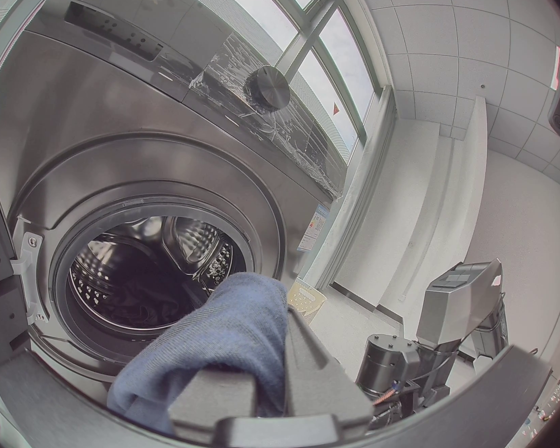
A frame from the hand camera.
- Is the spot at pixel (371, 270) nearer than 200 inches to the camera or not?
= yes
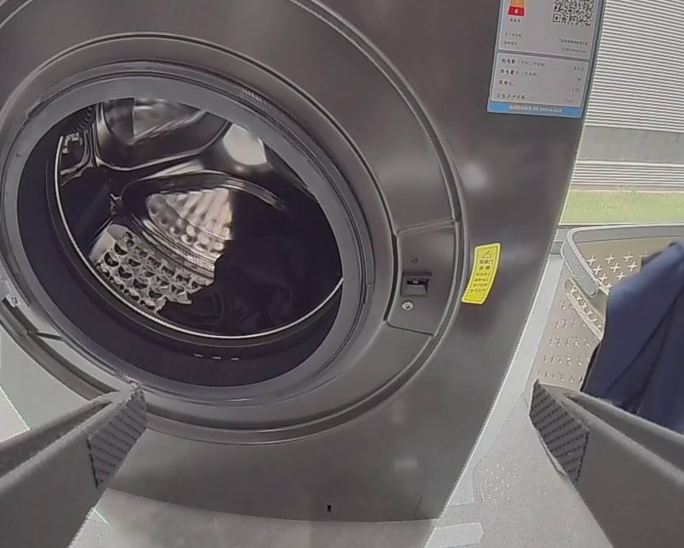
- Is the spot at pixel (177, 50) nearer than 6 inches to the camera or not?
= no
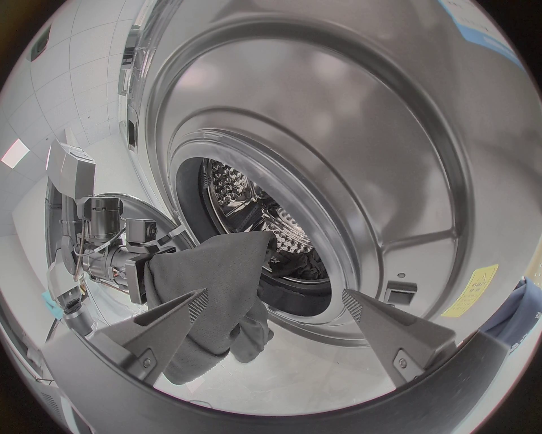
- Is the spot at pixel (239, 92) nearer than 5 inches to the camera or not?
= yes
